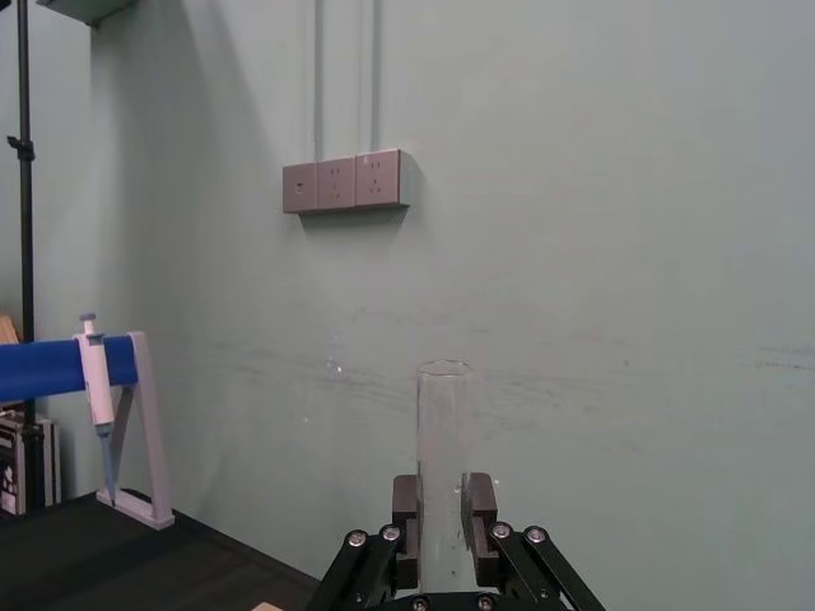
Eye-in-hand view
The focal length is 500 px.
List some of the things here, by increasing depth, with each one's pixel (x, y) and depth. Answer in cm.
- white pipette stand: [110, 424], 65.6 cm
- pink wall socket: [378, 181], 82.5 cm
- pink wall socket: [335, 178], 87.4 cm
- pink wall socket: [299, 181], 91.9 cm

